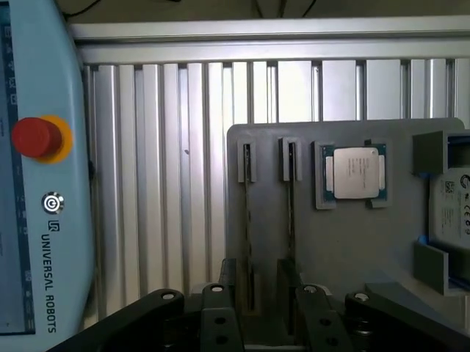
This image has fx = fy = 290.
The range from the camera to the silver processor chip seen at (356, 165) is 9 in.
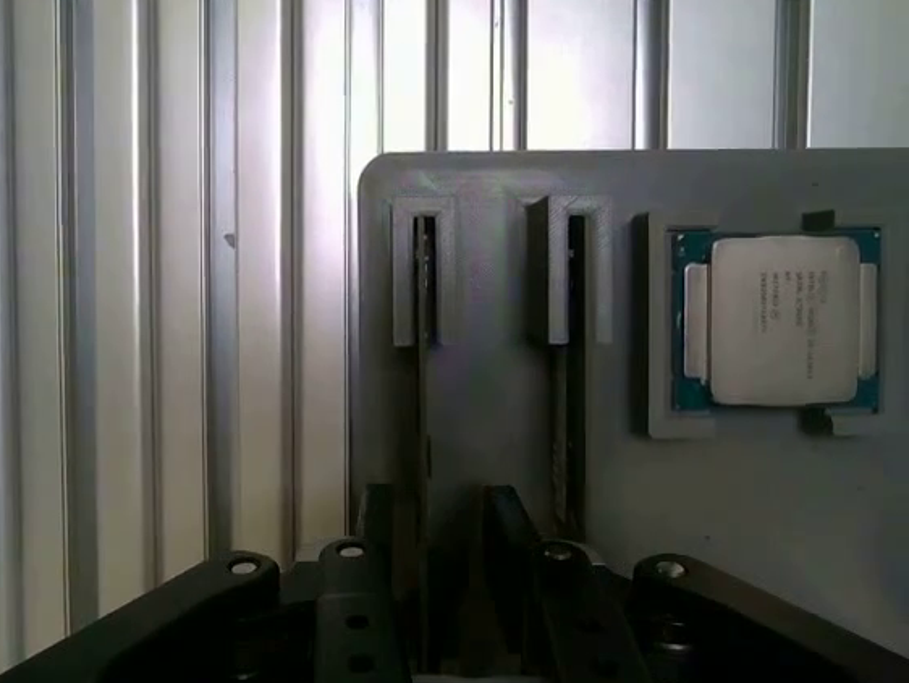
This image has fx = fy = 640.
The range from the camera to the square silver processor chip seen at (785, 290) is 6 in.
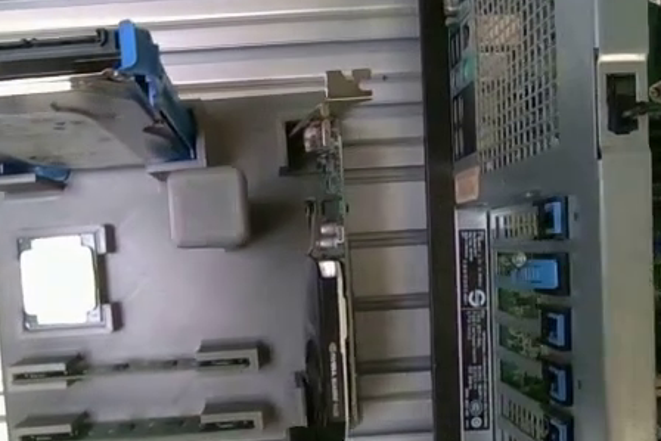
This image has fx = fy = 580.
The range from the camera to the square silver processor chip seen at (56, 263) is 13 in.
